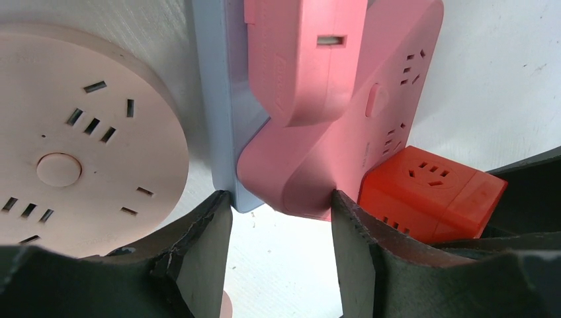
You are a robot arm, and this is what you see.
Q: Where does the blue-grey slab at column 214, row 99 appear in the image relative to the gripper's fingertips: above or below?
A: Above
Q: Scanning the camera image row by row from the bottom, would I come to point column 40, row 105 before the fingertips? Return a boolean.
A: False
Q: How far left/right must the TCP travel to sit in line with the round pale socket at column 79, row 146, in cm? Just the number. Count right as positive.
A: -7.9
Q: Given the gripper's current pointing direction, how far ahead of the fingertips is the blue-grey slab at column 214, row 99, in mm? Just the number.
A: 15
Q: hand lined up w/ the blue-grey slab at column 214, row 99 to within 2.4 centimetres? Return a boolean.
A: False
